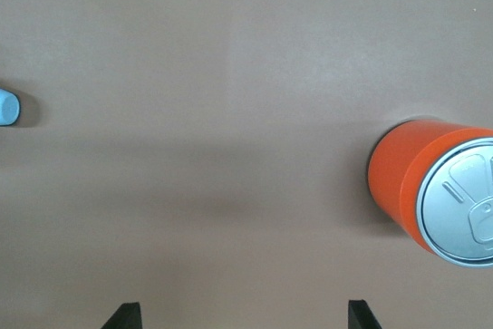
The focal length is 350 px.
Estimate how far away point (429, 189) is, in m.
0.42
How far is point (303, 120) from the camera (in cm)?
60.7
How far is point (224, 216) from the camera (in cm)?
65.1
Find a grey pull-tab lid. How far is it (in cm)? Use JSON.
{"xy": [485, 206], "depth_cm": 42.2}
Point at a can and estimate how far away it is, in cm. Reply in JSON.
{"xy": [468, 190], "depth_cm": 41.9}
